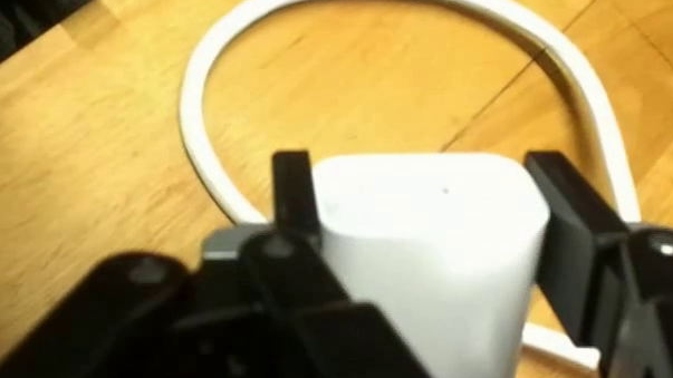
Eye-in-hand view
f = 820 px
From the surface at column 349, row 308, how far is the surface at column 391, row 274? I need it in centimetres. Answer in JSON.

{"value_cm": 4.4}

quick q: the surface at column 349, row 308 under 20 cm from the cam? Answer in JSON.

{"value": true}

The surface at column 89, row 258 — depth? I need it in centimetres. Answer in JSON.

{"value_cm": 29.4}

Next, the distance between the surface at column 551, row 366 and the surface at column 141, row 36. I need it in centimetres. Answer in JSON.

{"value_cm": 20.9}

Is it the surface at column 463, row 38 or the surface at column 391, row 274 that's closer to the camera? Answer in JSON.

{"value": "surface at column 391, row 274"}

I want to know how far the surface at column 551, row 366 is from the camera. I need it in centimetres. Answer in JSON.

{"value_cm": 33.1}

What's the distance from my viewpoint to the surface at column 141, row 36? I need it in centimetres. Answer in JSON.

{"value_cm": 32.1}

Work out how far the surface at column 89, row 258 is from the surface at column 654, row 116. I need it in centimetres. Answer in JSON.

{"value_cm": 25.5}

